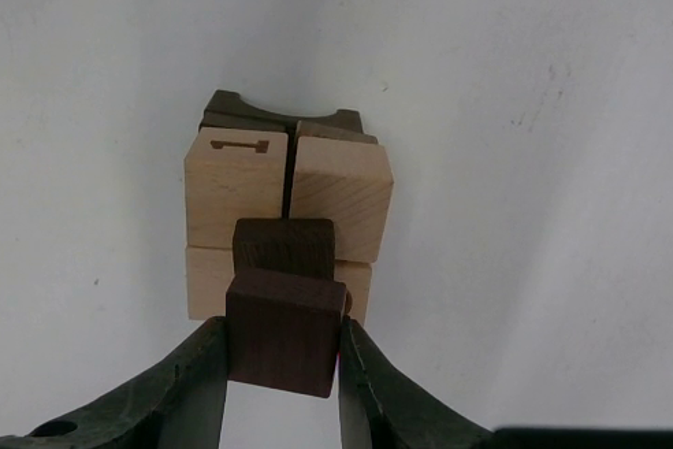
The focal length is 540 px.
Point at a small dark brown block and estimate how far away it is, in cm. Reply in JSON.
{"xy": [283, 316], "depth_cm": 13.5}
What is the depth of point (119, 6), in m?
0.203
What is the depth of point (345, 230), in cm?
16.9
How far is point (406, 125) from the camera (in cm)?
22.5
